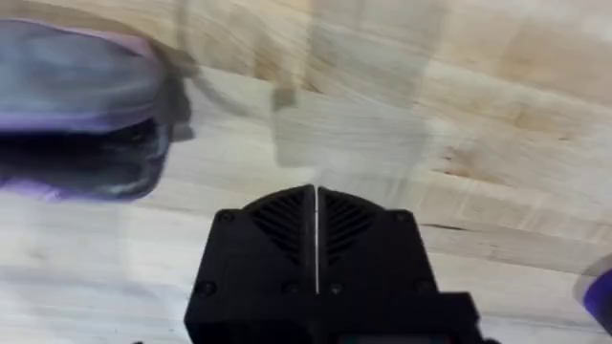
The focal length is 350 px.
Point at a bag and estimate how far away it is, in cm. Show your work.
Position in the image: (86, 139)
Endpoints: (85, 30), (85, 197)
Span in the image = 197 - 30 = 167 px
Real span: about 10.0 cm
Depth = focal length * real span / span in the image = 350 * 10.0 / 167 = 21.0 cm
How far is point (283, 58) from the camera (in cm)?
25.4
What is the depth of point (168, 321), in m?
0.385
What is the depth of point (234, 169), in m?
0.298
